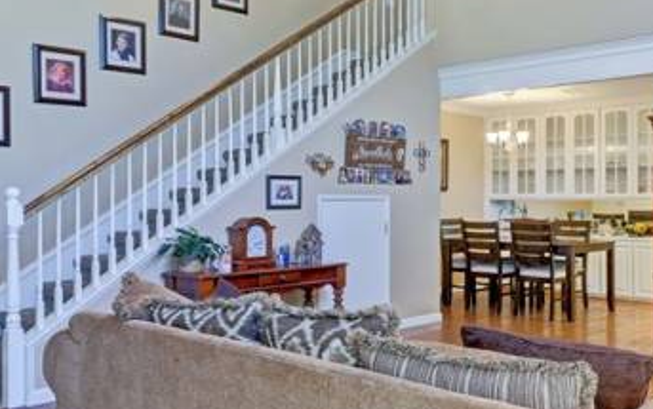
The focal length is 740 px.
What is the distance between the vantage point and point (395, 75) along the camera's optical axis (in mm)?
6878

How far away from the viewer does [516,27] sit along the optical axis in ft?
21.2

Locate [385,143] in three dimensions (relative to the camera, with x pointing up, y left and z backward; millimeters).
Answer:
(557, -566, -6797)

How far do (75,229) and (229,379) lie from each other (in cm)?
379

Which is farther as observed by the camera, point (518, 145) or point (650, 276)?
point (518, 145)

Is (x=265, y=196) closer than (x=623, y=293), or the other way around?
(x=265, y=196)

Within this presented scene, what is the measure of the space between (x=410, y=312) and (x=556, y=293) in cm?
245

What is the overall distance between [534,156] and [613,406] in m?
8.28

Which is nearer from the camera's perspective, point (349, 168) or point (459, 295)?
point (349, 168)

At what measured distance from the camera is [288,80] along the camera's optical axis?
6.91 meters

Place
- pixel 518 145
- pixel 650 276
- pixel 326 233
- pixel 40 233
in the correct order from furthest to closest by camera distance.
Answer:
pixel 518 145
pixel 650 276
pixel 326 233
pixel 40 233

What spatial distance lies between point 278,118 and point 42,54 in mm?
1780

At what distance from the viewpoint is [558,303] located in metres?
7.84

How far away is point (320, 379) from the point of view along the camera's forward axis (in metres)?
1.93

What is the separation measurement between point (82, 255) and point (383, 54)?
3180mm

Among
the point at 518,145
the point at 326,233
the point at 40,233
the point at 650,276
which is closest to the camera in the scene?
the point at 40,233

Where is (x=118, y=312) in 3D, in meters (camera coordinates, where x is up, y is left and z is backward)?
(-0.40, 0.74, -2.84)

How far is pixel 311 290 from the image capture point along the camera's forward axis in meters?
6.02

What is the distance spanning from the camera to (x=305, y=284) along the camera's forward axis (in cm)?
585

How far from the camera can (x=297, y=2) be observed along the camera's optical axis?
7379 mm

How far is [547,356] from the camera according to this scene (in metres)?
1.86

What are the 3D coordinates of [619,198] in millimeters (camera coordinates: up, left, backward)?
(72, -3672, -8882)

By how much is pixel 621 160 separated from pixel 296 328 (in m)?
7.44
